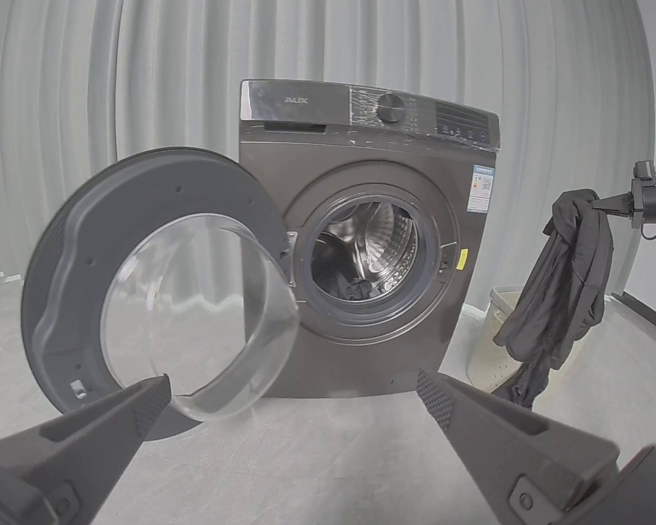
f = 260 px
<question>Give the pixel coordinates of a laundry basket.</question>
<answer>(487, 333)</answer>
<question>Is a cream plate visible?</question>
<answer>no</answer>
